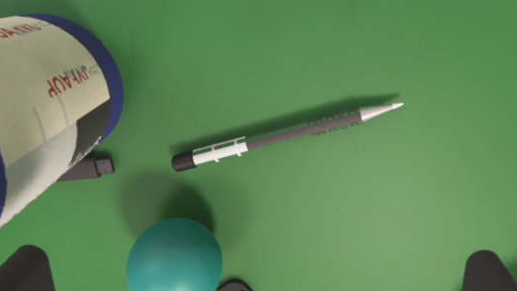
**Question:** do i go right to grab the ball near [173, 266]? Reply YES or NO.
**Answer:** NO

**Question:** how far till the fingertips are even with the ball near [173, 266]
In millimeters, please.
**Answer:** 60 mm in the pointing direction.

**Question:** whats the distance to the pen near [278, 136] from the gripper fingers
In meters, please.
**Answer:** Estimated at 0.09 m.

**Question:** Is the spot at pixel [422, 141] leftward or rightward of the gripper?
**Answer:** Confirmed: right.

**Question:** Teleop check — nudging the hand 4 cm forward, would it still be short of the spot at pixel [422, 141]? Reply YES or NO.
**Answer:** YES

